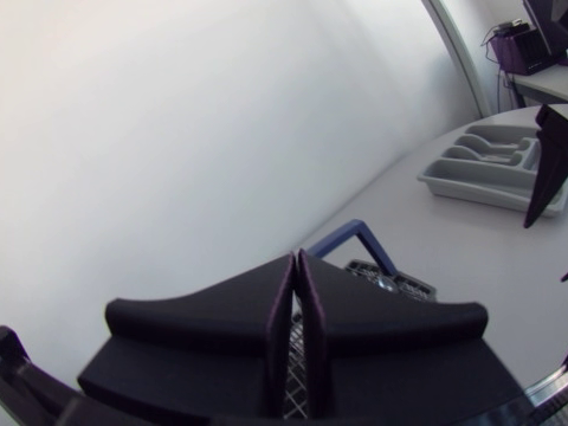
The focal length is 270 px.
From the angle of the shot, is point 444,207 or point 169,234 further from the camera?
point 169,234

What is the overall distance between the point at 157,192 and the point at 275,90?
42.0 centimetres

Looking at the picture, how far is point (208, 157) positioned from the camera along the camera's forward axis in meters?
0.67

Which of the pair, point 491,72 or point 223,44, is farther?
point 491,72

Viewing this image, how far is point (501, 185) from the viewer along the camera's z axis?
42.1 cm

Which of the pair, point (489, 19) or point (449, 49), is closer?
point (449, 49)

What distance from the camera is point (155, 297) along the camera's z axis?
0.66m

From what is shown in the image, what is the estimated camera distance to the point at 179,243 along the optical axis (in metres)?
0.67

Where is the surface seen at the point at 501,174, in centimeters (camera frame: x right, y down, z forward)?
(44.0, -6.9, 41.1)

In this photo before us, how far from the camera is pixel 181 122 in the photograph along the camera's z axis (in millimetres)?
625

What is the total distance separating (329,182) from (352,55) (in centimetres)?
44.1

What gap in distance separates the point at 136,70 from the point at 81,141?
0.24 m

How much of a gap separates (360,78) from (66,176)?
3.063 ft

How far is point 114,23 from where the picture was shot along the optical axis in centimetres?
49.6

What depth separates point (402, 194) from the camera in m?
0.66

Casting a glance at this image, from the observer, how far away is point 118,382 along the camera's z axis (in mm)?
30

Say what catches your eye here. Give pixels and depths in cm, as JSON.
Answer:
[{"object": "drawer tray", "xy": [485, 168], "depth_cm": 44.3}]

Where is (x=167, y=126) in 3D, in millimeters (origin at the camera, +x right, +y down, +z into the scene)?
(-300, -216, 613)
